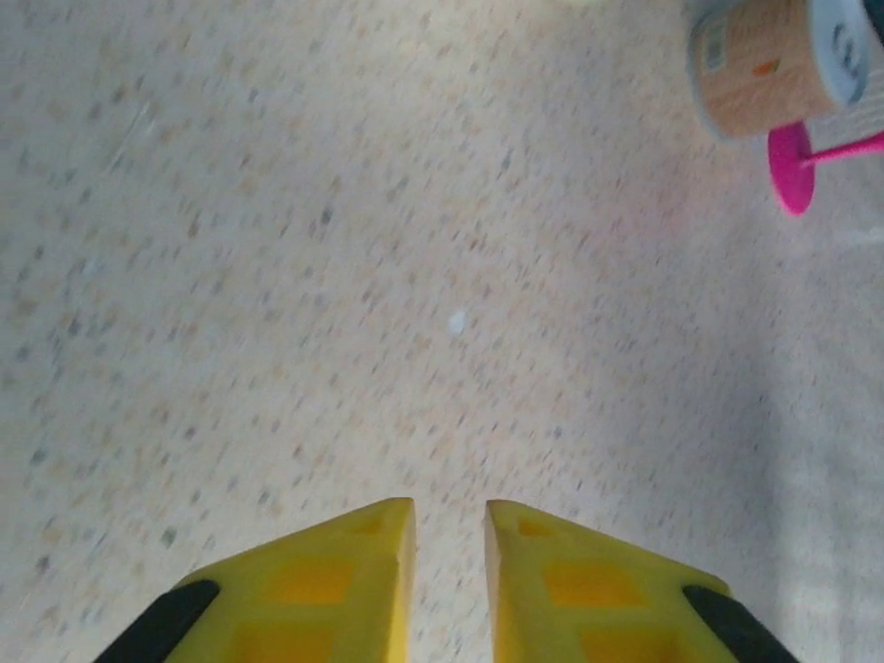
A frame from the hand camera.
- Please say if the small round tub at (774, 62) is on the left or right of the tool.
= right
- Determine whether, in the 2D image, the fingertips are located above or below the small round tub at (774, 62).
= below
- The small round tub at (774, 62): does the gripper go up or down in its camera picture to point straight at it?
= up
